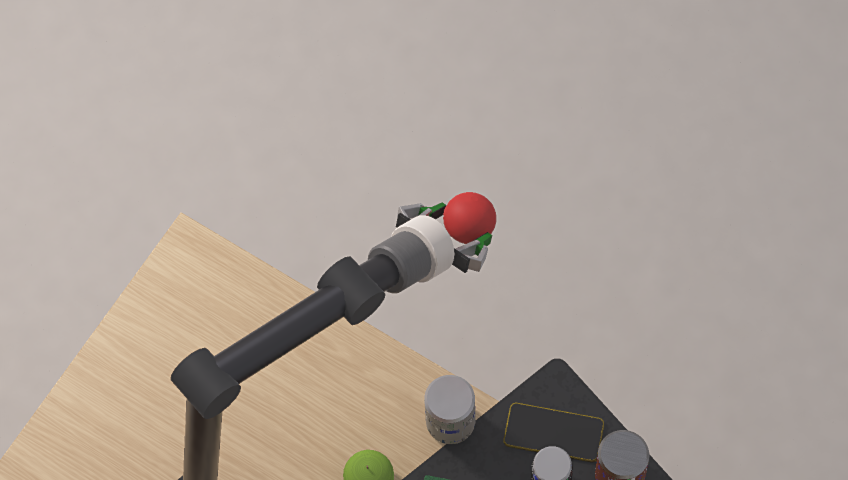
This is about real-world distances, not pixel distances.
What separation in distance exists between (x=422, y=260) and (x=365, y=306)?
0.118m

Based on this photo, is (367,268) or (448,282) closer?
(367,268)

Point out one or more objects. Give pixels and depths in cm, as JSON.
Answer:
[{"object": "phone", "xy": [553, 431], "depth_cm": 357.8}]

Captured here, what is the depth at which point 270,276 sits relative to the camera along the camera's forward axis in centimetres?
369.3

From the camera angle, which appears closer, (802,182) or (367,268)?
(367,268)

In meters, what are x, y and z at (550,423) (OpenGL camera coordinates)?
(0.189, -0.273, -3.583)

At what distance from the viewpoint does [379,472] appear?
3.501m

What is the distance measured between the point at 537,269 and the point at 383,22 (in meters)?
0.597

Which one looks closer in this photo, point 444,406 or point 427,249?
point 427,249

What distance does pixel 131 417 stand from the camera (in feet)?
11.849

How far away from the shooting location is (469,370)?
4.412m

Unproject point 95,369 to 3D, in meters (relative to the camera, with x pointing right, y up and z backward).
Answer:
(-0.498, -0.196, -3.642)

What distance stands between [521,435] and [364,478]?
0.252 metres

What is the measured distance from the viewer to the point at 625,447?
3.460 meters

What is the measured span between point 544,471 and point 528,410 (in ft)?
0.513

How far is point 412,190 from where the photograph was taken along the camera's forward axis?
179.20 inches

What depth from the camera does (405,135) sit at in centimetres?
459.6

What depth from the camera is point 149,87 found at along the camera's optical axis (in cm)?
464.8
